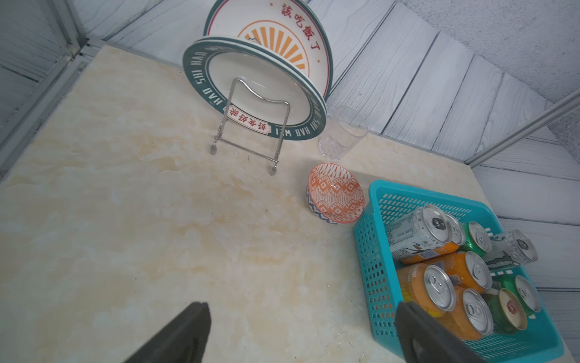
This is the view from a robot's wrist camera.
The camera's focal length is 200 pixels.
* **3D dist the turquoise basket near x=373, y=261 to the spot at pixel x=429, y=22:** 461 mm.
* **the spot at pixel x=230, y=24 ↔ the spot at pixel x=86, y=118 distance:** 255 mm.
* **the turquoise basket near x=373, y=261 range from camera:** 321 mm.
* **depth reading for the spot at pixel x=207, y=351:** 239 mm.
